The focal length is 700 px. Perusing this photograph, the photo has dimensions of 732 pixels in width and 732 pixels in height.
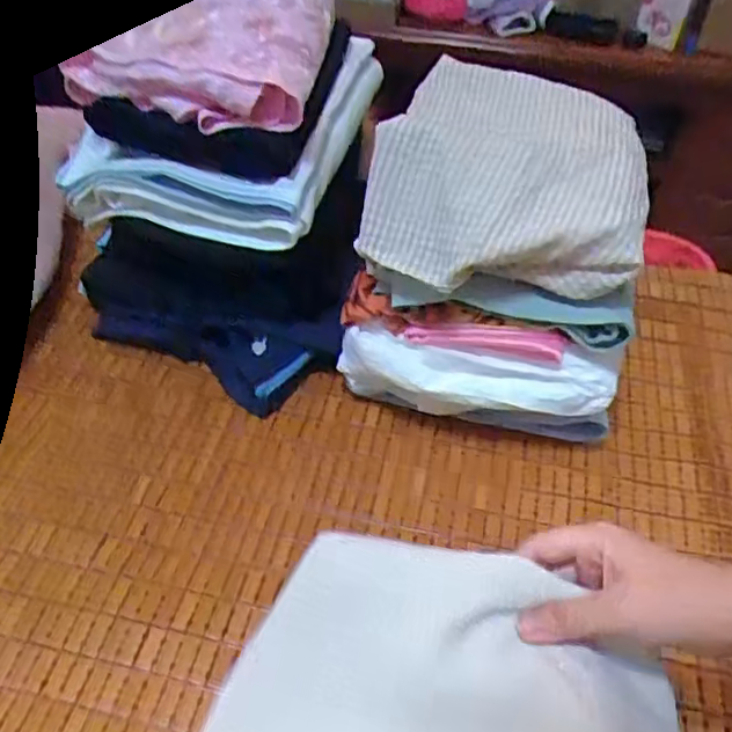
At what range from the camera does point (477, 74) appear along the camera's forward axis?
63.8 cm

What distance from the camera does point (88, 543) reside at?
1.863ft

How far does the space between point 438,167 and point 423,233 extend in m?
0.055

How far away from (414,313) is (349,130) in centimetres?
23.0

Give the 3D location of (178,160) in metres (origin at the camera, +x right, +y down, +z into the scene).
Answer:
(-0.158, -0.173, 0.588)

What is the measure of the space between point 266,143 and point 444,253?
17.4 centimetres

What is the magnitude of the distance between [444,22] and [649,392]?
0.735m

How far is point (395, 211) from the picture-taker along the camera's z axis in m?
0.549

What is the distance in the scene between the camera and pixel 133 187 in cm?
60.4

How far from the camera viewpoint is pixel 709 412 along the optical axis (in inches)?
26.85

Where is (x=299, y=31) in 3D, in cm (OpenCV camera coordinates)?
(-5.8, -29.3, 61.2)

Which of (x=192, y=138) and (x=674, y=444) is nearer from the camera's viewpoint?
(x=192, y=138)

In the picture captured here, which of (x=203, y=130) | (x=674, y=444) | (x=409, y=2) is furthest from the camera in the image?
(x=409, y=2)

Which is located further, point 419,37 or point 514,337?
point 419,37

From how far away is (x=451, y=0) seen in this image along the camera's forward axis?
42.37 inches

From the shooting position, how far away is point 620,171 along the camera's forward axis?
0.593 m

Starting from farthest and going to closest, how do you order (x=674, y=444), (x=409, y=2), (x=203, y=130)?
(x=409, y=2)
(x=674, y=444)
(x=203, y=130)

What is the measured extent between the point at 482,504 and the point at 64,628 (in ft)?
1.118

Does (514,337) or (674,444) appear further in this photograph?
(674,444)

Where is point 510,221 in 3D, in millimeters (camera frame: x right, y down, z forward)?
(106, -106, 511)

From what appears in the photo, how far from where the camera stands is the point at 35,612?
52.7 cm

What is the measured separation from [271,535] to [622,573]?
29.9cm

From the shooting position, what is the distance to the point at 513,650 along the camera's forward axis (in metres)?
0.362
